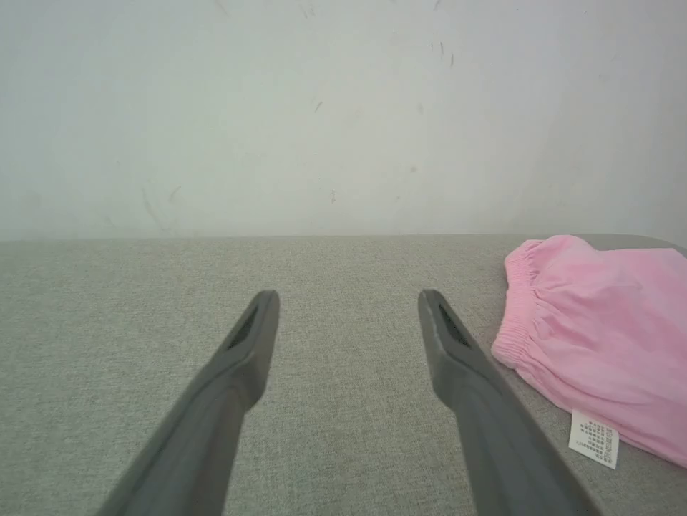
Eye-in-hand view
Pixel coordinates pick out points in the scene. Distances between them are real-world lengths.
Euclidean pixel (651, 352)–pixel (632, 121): 54.4 cm
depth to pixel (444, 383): 8.2 cm
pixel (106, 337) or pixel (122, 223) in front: pixel (106, 337)
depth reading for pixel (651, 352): 23.4 cm
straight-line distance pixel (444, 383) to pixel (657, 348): 26.0 cm
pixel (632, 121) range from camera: 58.0 cm
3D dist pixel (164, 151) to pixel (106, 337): 32.6 cm
